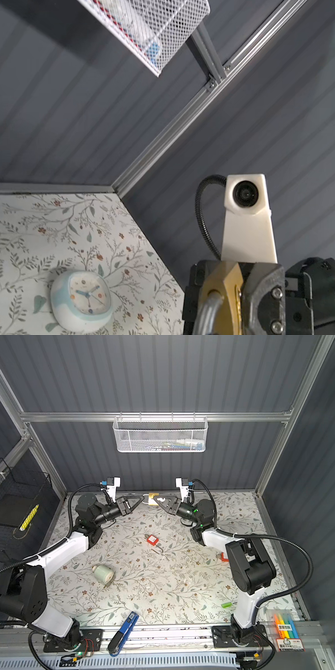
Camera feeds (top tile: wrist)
(1) Planning a pinch grasp on the small clock at (81, 306): how wide is it?
Solution: Roughly 100 mm
(2) Distance from camera: which is greater, the small clock at (81, 306) or the steel shackle at (205, 316)?
Solution: The small clock
